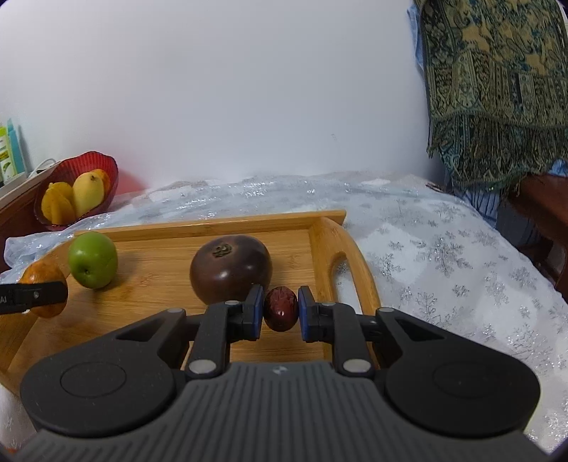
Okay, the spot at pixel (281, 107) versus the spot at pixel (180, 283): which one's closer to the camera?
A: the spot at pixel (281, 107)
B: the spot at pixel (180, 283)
B
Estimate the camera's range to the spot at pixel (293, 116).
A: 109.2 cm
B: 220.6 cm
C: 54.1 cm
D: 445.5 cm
C
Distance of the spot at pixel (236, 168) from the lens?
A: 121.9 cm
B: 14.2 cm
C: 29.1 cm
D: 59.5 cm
D
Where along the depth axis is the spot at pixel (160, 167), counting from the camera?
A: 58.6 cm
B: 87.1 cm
A
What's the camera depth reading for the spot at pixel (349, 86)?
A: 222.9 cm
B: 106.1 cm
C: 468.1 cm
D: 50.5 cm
D
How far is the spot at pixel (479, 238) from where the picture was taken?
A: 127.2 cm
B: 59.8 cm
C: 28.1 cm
C
